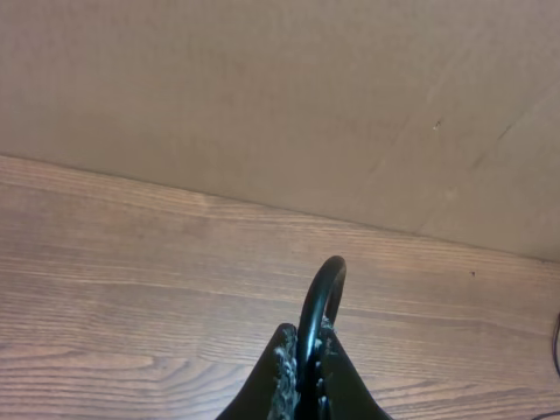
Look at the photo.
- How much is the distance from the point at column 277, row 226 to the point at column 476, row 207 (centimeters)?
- ~34.1 centimeters
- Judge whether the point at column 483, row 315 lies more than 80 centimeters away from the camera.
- nope
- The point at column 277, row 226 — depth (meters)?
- Looks like 0.609 meters.
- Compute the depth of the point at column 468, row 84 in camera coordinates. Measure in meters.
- Around 0.448 meters.
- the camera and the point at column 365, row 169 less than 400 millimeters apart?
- nope
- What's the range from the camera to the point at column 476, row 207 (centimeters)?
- Looks like 62.1 centimeters.
